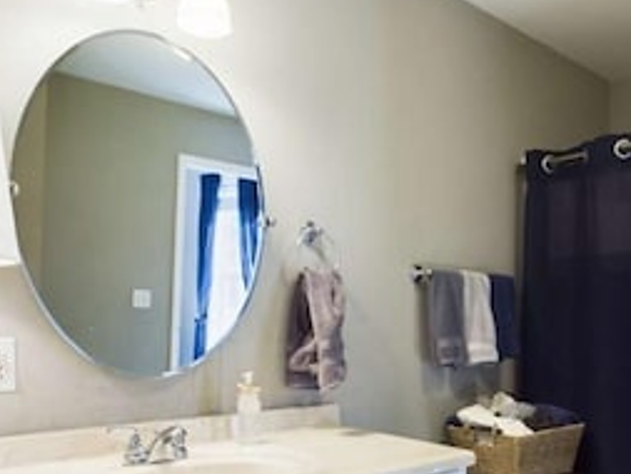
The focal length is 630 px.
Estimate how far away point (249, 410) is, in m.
1.661
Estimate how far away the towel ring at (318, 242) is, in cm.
189.2
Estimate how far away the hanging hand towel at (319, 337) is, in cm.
180.5
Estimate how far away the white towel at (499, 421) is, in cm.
211.4
